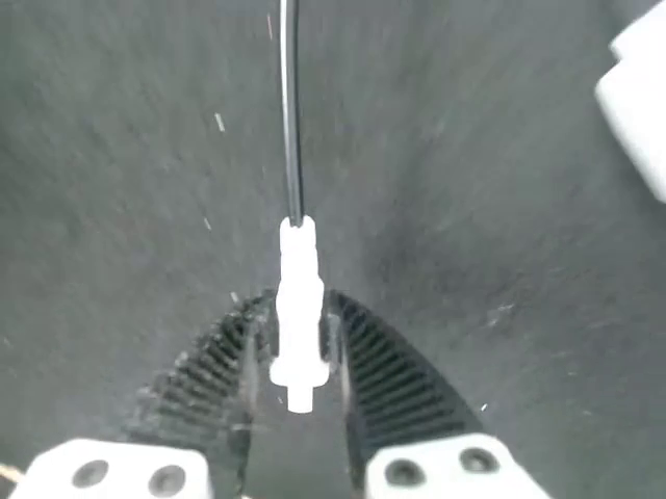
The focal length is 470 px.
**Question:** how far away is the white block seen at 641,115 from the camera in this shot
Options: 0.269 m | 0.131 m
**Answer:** 0.131 m

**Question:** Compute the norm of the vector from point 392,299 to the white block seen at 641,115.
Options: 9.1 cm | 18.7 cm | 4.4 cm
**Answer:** 9.1 cm

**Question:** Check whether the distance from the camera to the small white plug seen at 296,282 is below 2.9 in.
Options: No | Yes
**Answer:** No

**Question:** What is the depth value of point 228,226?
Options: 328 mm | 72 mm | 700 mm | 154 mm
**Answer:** 154 mm

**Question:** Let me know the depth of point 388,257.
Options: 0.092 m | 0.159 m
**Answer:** 0.159 m

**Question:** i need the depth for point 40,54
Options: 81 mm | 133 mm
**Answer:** 133 mm

